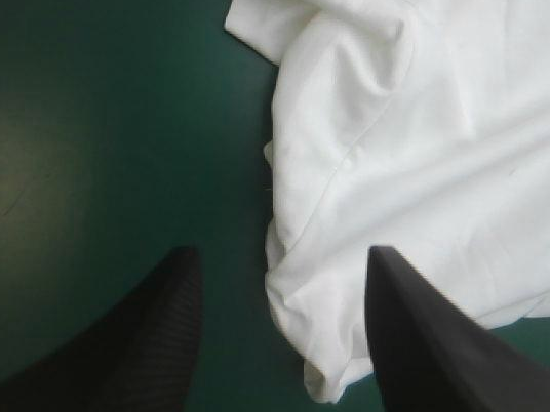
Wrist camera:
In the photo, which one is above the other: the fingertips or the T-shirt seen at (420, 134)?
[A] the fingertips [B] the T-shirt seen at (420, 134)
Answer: B
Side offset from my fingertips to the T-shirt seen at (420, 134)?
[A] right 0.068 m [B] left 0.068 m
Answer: A
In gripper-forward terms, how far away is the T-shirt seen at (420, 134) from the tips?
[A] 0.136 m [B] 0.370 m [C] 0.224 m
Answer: A
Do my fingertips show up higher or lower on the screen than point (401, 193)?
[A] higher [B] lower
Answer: B
